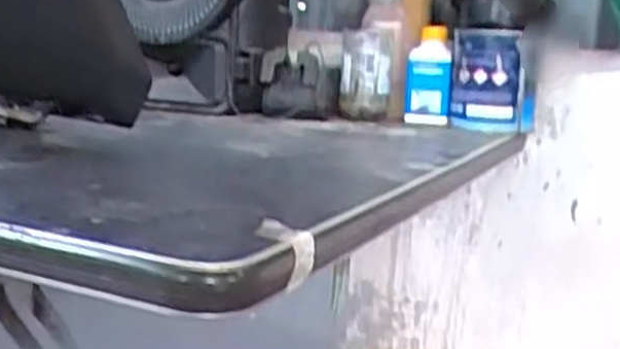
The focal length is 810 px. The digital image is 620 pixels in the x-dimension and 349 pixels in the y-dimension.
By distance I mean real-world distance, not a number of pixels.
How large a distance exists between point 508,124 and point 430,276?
28.9 centimetres

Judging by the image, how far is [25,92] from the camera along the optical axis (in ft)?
2.333

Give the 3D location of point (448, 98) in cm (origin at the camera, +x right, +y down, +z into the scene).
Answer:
(18.8, -10.3, 110.4)

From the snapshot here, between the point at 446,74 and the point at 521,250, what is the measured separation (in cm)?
27.9

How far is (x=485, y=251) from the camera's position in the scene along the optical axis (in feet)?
3.866

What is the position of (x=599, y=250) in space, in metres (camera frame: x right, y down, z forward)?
(0.401, 0.105, 1.146)

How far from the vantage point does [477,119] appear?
1052mm

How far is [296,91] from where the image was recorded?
3.606ft

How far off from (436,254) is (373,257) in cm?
9.1

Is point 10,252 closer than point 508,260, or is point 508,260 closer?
point 10,252

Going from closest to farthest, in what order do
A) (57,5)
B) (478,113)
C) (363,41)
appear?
(57,5)
(478,113)
(363,41)

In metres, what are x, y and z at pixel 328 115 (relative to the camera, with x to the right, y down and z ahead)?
(0.024, -0.078, 1.071)

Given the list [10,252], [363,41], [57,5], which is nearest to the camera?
[10,252]

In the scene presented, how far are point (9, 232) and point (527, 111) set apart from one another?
0.730 m

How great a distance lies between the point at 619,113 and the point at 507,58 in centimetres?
20.4

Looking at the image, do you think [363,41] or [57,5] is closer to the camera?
[57,5]

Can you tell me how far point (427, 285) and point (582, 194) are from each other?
0.261 meters

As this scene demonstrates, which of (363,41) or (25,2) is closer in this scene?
(25,2)

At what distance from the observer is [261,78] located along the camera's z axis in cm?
109.0

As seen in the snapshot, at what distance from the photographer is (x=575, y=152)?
1098 millimetres

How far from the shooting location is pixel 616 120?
3.556ft

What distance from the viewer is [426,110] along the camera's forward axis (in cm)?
111.6

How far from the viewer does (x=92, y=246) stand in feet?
1.399
